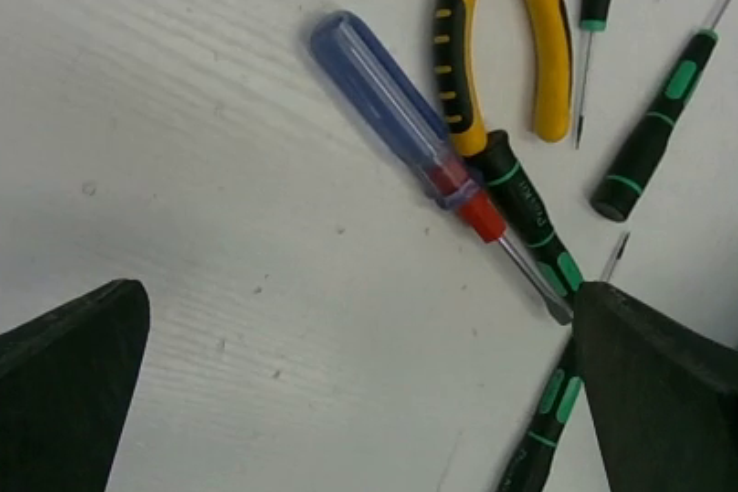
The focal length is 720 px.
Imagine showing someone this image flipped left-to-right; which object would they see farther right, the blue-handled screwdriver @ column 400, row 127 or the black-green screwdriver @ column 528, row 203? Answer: The blue-handled screwdriver.
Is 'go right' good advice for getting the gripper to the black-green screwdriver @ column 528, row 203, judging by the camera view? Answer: Yes.
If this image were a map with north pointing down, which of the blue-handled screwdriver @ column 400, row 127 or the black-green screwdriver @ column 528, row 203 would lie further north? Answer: The black-green screwdriver.
